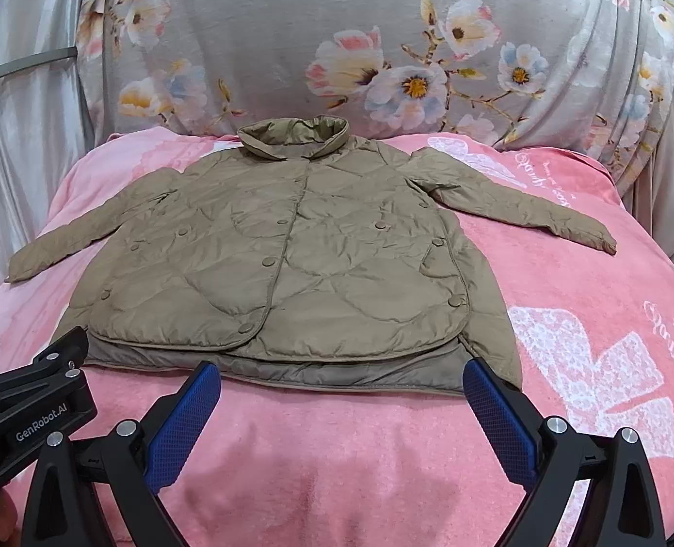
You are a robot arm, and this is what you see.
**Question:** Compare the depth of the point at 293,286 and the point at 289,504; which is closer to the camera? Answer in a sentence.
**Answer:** The point at 289,504 is closer to the camera.

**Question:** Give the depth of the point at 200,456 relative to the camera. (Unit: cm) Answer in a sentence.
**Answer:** That's 17.9 cm.

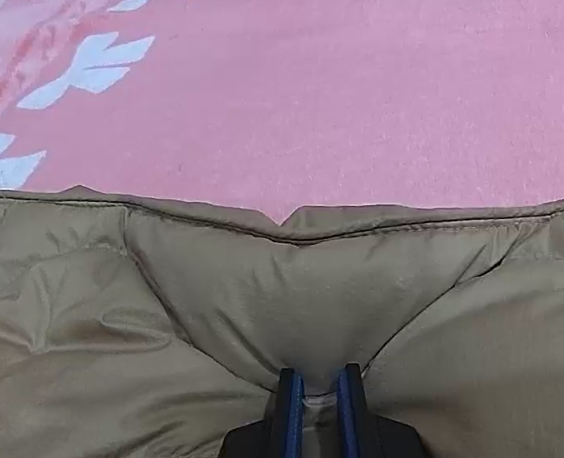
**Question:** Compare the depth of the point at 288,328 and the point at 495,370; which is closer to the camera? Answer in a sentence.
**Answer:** The point at 495,370 is closer to the camera.

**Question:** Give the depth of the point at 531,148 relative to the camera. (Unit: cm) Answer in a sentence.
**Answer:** That's 21.2 cm.

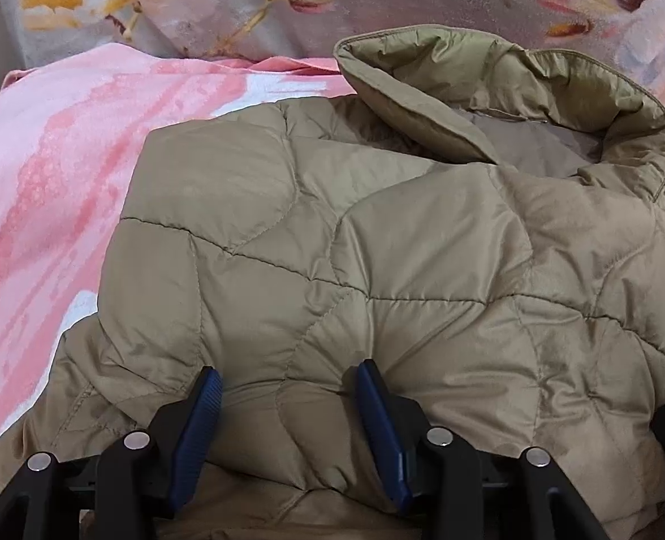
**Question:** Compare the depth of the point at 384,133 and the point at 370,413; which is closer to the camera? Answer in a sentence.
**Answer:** The point at 370,413 is closer to the camera.

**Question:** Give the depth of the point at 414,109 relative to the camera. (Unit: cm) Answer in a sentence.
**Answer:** That's 16.6 cm.

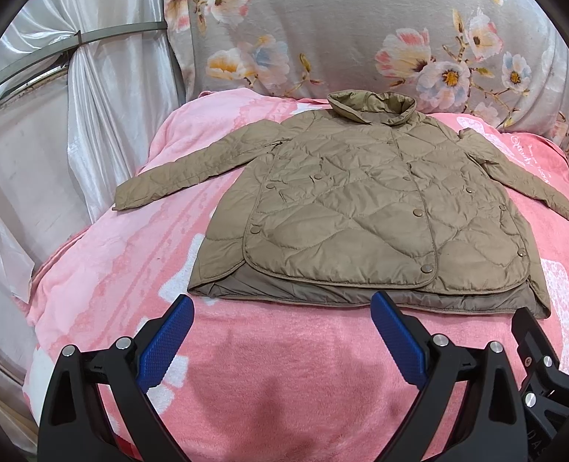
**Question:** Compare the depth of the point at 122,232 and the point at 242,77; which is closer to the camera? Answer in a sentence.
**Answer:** The point at 122,232 is closer to the camera.

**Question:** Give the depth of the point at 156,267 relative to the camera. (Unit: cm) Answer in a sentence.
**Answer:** That's 29.7 cm.

